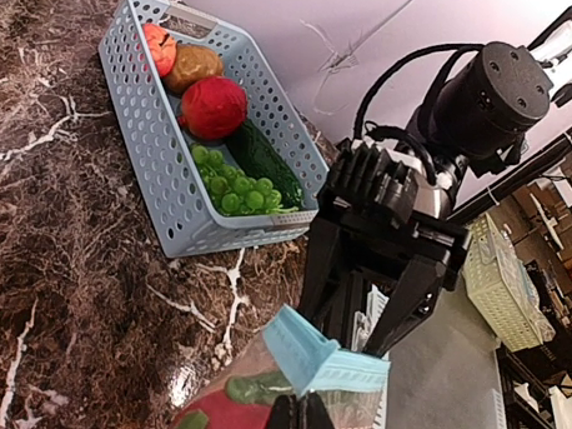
Query: Work out whether pixel [94, 49] or pixel [429, 264] is the more distant one.
Result: Pixel [94, 49]
Query: Report the depth value at pixel [40, 186]. A rough figure will do. Don't use digits.
Result: Three hundred four millimetres
Query: Depth estimate for pixel [180, 86], please. A rough figure will do. Don't use digits.
Result: Four hundred seventy-one millimetres
Query: camera to pixel [177, 155] distance pls
A rough figure will do. Don't use digits.
Result: Three hundred thirty-nine millimetres
Query: Guess how far pixel [176, 11] is from the lens. A rough figure will do. Don't use digits.
Result: Four hundred forty-nine millimetres
